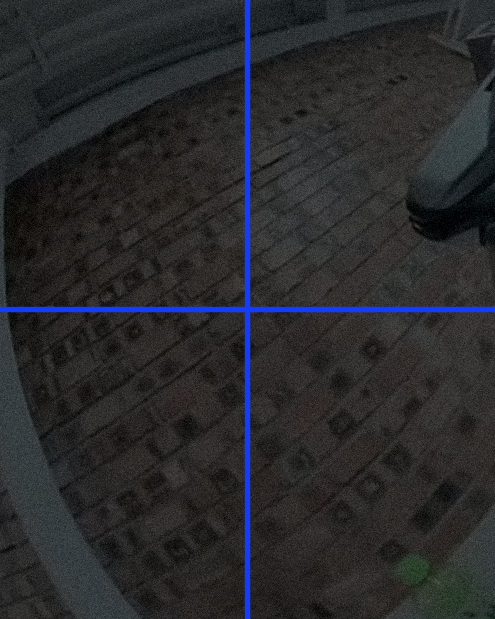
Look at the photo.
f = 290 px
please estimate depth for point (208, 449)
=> The camera is 0.651 m from point (208, 449).
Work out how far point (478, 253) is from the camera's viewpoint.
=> The depth is 0.628 m.
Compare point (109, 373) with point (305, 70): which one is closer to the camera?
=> Point (109, 373) is the nearer one.
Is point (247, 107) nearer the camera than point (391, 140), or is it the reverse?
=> point (391, 140)
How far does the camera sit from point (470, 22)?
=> Its depth is about 0.782 m.
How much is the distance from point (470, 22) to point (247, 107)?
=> Around 1.497 m, point to point.
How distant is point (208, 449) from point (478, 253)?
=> 0.800 m or so.
